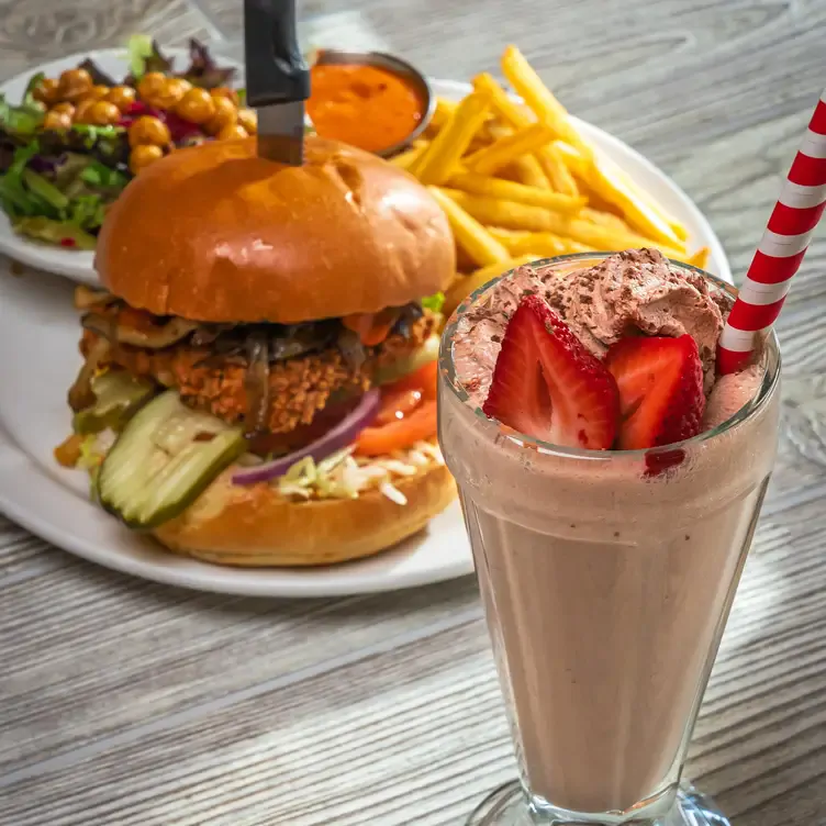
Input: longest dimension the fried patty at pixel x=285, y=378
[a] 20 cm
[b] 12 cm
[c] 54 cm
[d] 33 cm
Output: b
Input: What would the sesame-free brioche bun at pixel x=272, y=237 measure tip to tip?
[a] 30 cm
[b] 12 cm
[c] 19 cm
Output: b
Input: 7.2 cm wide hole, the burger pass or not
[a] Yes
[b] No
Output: b
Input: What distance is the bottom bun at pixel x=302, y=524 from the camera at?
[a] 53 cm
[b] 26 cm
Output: a
